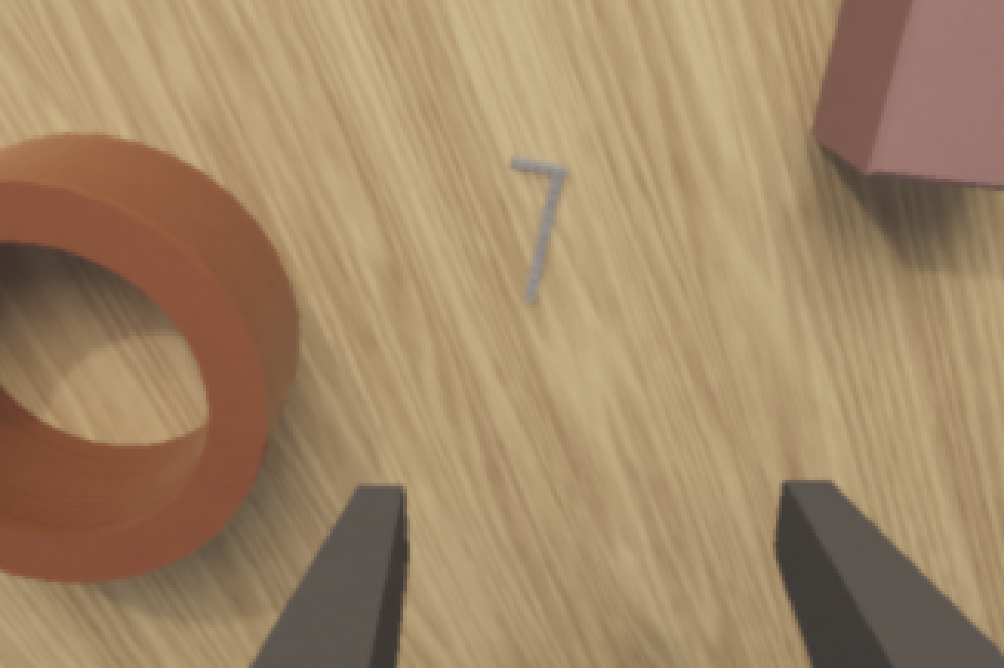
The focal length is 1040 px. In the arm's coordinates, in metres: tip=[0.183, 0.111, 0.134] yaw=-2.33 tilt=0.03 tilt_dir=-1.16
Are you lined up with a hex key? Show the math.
Hex key: pixel (546, 217)
Going straight down, the gripper lands at: (554, 291)
Offset right in the image ≈ -0.002 m
Offset up in the image ≈ 0.021 m
Image right, in the arm's axes = (cos(yaw), sin(yaw)) = (cos(-2.33), sin(-2.33)) = (-0.688, -0.725)
Image up, in the arm's axes = (-sin(yaw), cos(yaw)) = (0.725, -0.688)
Move = offset right × image right + offset up × image up = -0.002 × (-0.688, -0.725) + 0.021 × (0.725, -0.688) = (0.017, -0.013) m
Goal = tip + move = (0.183, 0.111) + (0.017, -0.013) = (0.200, 0.098) m
Distance to move = √(0.017² + (-0.013)²) = 0.021 m
Lined up (within 0.02 m)? 0.021 ≥ 0.02, so no
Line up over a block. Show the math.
Block: pixel (971, 66)
Going straight down, the gripper lands at: (554, 291)
Offset right in the image ≈ 0.083 m
Offset up in the image ≈ 0.065 m
Image right, in the arm's axes = (cos(yaw), sin(yaw)) = (cos(-2.33), sin(-2.33)) = (-0.688, -0.725)
Image up, in the arm's axes = (-sin(yaw), cos(yaw)) = (0.725, -0.688)
Move = offset right × image right + offset up × image up = 0.083 × (-0.688, -0.725) + 0.065 × (0.725, -0.688) = (-0.010, -0.105) m
Goal = tip + move = (0.183, 0.111) + (-0.010, -0.105) = (0.173, 0.006) m
Distance to move = √((-0.010)² + (-0.105)²) = 0.105 m
Lined up to begin with (within 0.02 m)? 0.105 ≥ 0.02, so no
